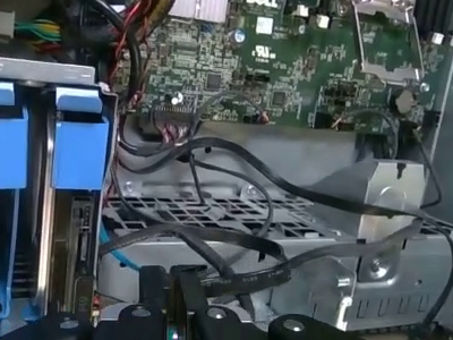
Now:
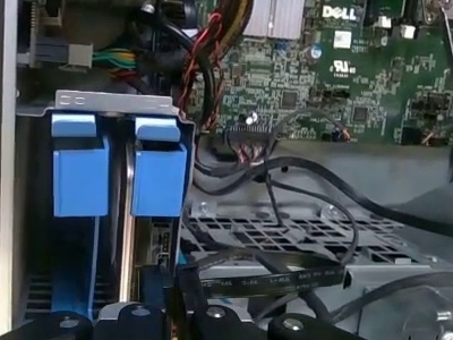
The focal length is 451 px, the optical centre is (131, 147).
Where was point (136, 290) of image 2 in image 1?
[57, 265]
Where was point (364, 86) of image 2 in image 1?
[282, 72]
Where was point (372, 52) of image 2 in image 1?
[290, 39]
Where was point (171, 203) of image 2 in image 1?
[92, 175]
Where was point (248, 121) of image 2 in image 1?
[174, 102]
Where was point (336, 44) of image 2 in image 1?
[259, 30]
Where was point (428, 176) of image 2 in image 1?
[336, 157]
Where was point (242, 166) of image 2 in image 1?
[167, 145]
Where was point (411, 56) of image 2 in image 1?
[325, 45]
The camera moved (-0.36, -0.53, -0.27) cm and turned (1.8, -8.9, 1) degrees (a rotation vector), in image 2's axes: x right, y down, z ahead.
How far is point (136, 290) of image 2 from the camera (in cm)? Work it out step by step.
Match in image 1: (57, 265)
Lens distortion: small
With the camera's turn undone = (57, 265) rotated by (-1.8, 8.9, -1) degrees = (130, 279)
Parallax in y = 279 - 290 = -11 px
Pixels from centre = 279 - 147 = 132 px
Depth = (focal length * move down - pixels from centre * move ahead) / parallax = (451 * (-0.53) - 132 * (-0.27)) / (-11) = (-239.03 - (-35.64)) / (-11) = -203.39 / (-11) = 18.5 cm
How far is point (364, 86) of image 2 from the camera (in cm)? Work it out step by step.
Match in image 1: (282, 72)
Lens distortion: small
With the camera's turn undone = (282, 72) rotated by (-1.8, 8.9, -1) degrees = (363, 79)
Parallax in y = 79 - 86 = -7 px, too small to triangulate
Depth by eye ≈ 33.2 cm
